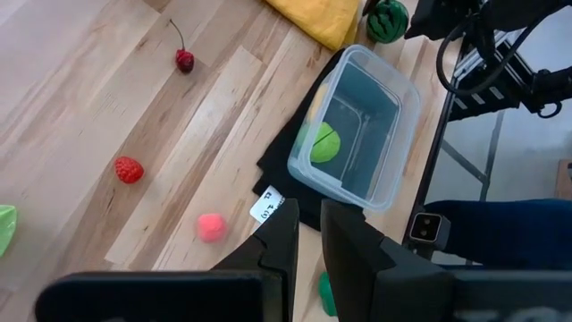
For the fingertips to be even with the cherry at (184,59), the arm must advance 23.8 centimeters.
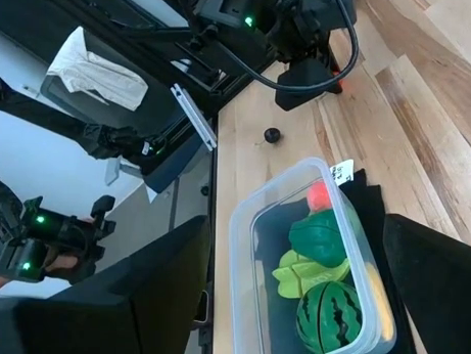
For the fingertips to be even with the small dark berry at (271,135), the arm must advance 39.0 centimeters.
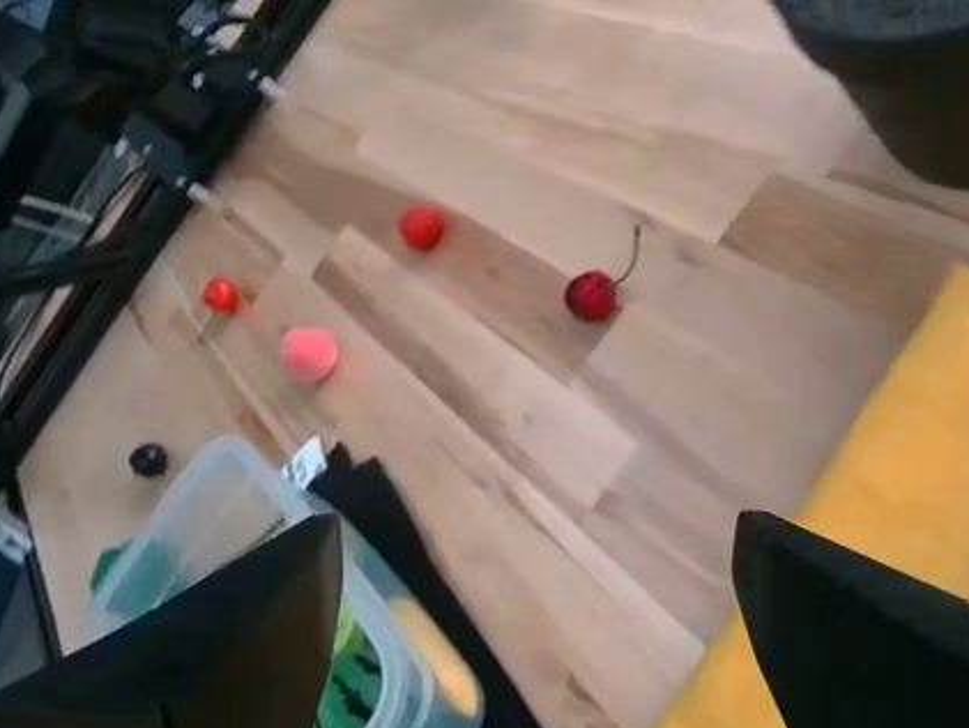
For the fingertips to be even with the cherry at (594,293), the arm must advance 23.7 centimeters.
